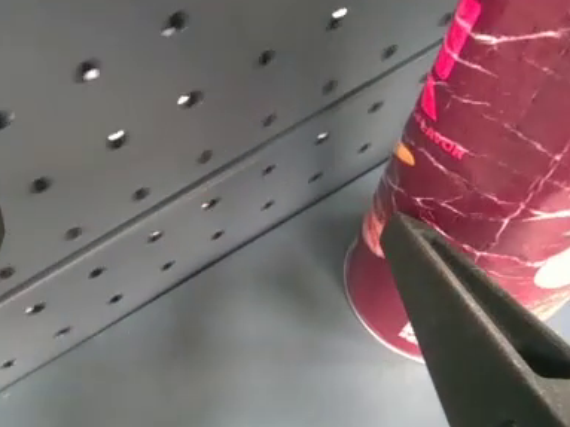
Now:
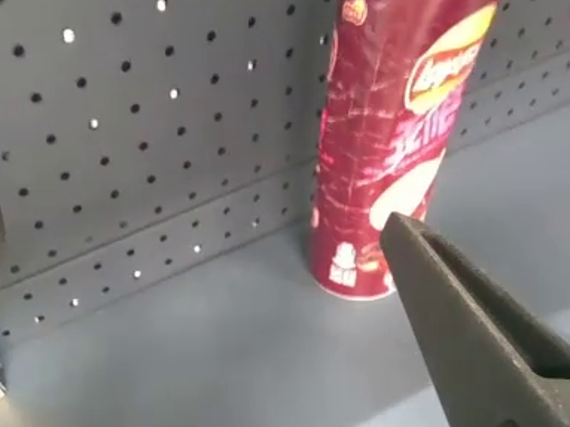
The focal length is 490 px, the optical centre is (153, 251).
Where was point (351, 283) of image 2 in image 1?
hidden
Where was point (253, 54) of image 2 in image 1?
out of view
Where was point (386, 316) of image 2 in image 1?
hidden
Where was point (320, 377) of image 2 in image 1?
out of view
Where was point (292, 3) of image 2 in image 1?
out of view
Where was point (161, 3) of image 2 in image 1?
out of view
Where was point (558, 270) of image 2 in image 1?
out of view
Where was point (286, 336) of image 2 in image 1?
out of view
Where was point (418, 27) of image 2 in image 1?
out of view
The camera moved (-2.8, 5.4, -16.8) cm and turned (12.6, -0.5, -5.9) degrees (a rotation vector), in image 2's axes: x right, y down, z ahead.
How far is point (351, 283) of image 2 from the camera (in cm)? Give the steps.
Match in image 1: hidden, so can't triangulate
Depth by eye ~ 32.0 cm
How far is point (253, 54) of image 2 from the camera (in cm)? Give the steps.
Match in image 1: out of view, so can't triangulate
Depth by eye ~ 27.8 cm
